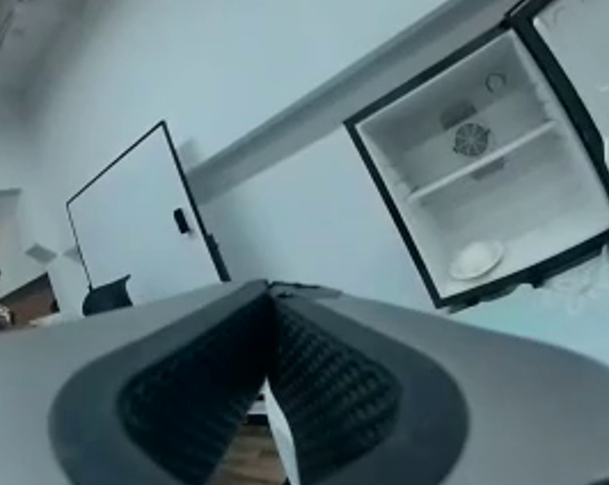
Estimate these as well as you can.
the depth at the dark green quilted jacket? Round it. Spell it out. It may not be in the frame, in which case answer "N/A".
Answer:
N/A
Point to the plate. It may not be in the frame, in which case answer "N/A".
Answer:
column 475, row 261
